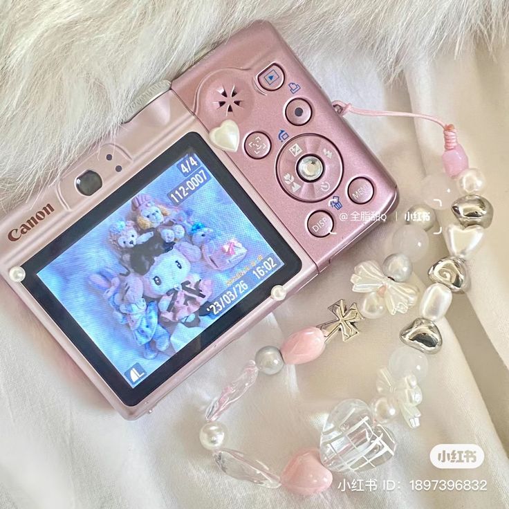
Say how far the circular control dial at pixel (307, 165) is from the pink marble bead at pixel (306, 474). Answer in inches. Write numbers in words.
Three inches.

